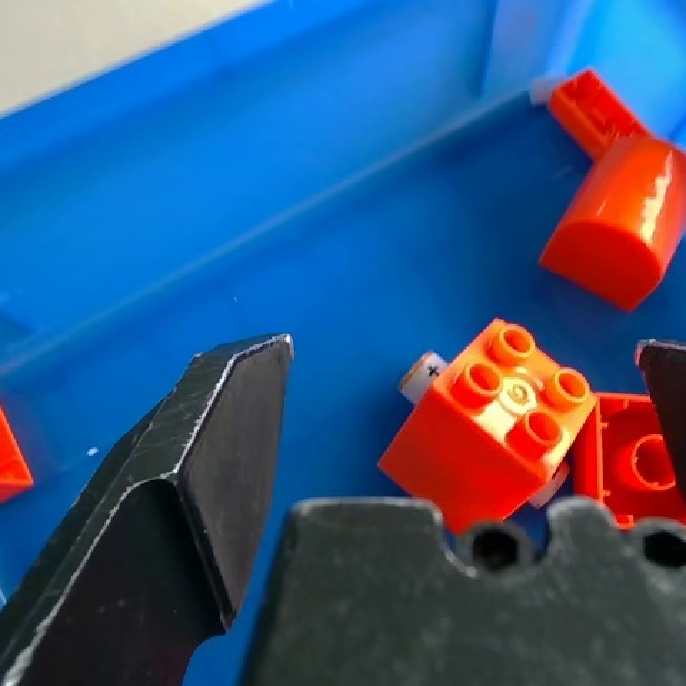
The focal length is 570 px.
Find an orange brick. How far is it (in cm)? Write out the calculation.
Location: (486, 422)
Edges: (429, 382), (550, 479)
Apparent size = √((550 − 429)² + (479 − 382)²) = 155 px
Actual size ≈ 3.2 cm
Distance from the camera = focal length × actual size ÷ apparent size = 570 × 3.2 ÷ 155 = 11.8 cm
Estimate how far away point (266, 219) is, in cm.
15.3
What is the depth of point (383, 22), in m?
0.124
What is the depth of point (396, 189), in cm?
17.0
